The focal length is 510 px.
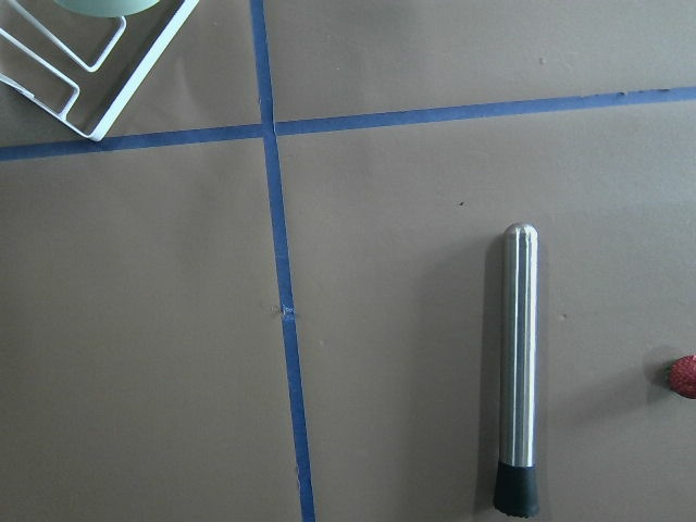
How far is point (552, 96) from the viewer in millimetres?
377

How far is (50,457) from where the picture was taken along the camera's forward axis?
368 mm

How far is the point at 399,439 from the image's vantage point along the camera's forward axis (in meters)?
0.379

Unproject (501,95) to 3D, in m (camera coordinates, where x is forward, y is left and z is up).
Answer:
(0.376, -0.114, 0.125)

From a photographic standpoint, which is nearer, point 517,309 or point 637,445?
point 517,309

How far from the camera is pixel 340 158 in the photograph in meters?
0.372

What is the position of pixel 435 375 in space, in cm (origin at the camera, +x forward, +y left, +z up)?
(37.9, -6.5, -8.4)

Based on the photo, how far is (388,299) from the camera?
0.376 metres

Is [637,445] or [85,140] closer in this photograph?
[85,140]

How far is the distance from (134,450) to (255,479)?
9.1cm

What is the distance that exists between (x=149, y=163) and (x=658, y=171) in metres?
0.379

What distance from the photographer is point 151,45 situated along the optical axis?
1.184ft

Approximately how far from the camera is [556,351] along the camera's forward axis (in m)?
0.383

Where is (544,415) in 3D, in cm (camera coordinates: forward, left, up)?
(38.3, -14.8, -11.5)

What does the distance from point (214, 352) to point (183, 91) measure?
19.1 centimetres

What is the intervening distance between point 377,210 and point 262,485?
0.221 m

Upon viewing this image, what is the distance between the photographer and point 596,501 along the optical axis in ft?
1.269

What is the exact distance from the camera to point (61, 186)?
0.364 m

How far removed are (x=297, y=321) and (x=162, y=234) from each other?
0.383ft

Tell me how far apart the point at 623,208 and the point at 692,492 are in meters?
0.227
